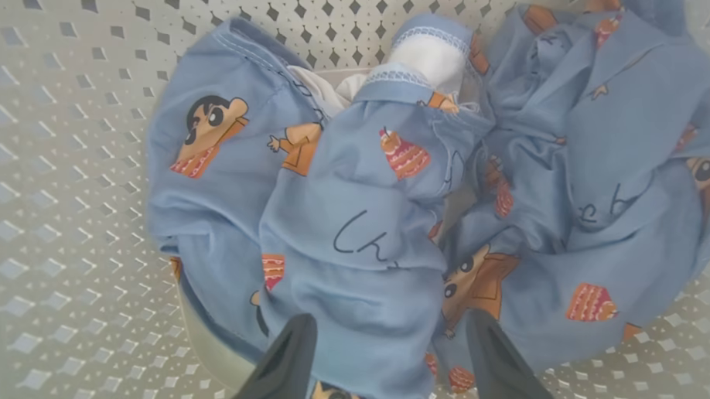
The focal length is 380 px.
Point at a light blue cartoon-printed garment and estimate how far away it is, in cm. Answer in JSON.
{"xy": [617, 176], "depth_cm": 12.4}
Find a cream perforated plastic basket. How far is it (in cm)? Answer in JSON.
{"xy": [74, 381], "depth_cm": 12.8}
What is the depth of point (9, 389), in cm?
10.8
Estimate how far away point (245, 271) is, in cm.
15.6
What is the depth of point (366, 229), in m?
0.134
